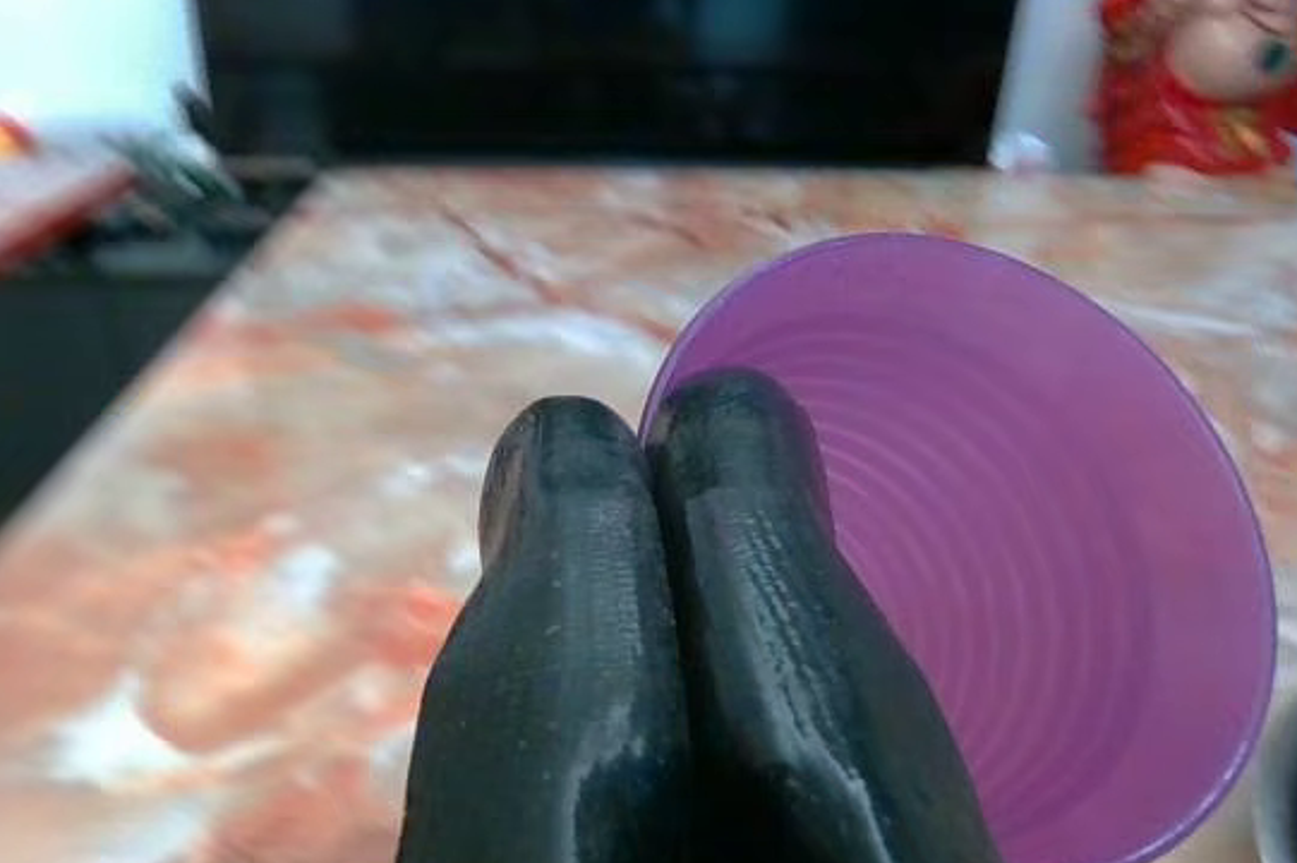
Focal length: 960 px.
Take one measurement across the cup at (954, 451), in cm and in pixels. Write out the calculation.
Actual size ≈ 8.0 cm
Opposite edges: (794, 252), (1226, 790)
Size in pixels = sqrt((1226 - 794)^2 + (790 - 252)^2) = 690 px
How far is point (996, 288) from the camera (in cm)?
13.3
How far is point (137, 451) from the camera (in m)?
0.419
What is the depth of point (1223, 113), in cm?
119.5
